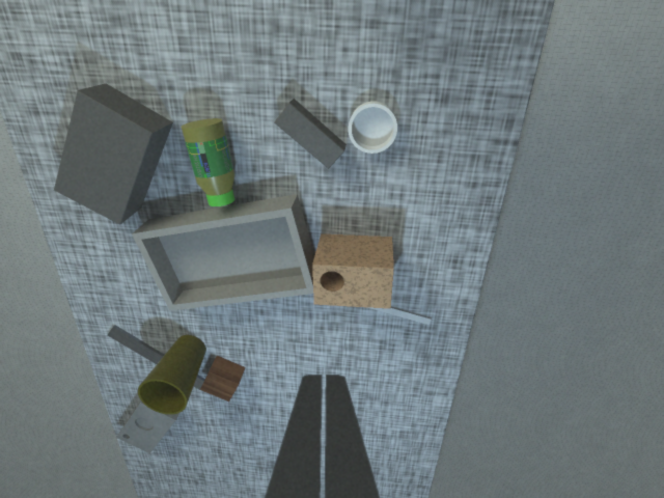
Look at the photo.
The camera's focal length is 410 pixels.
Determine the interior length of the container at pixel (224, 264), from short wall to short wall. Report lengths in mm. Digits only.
180
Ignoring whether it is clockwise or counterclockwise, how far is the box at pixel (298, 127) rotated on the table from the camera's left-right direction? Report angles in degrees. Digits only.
40
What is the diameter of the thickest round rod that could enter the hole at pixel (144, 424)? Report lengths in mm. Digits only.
32
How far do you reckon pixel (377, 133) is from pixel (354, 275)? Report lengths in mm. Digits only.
154
